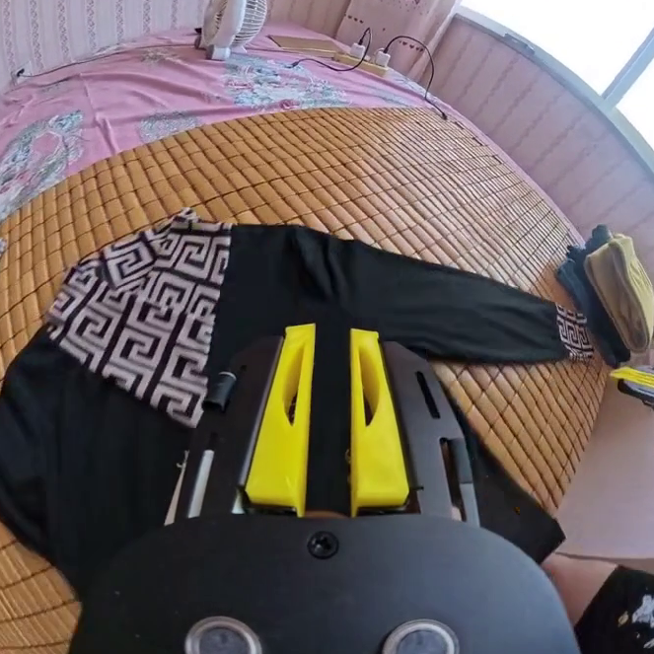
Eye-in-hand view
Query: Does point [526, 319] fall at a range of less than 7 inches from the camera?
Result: no
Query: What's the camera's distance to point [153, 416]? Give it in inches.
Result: around 9.8 inches
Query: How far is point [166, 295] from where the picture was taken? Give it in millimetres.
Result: around 298 millimetres
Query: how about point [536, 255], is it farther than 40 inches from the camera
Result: no
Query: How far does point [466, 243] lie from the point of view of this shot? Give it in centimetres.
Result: around 49.7 centimetres
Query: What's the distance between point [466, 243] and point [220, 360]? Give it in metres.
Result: around 0.487 metres
